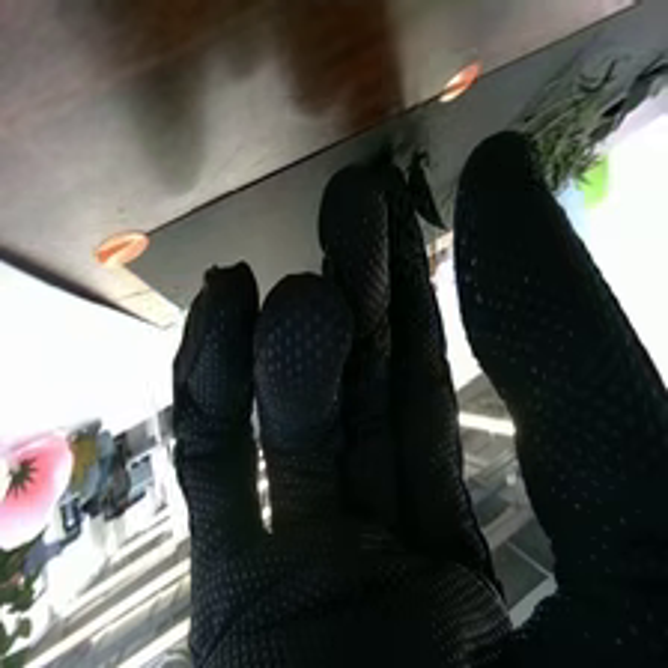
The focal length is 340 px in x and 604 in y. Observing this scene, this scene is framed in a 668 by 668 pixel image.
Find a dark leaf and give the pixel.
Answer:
[424,195]

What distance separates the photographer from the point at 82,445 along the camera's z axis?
29.1 cm

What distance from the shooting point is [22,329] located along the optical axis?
0.388 ft

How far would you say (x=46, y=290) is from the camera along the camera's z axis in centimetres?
10.6
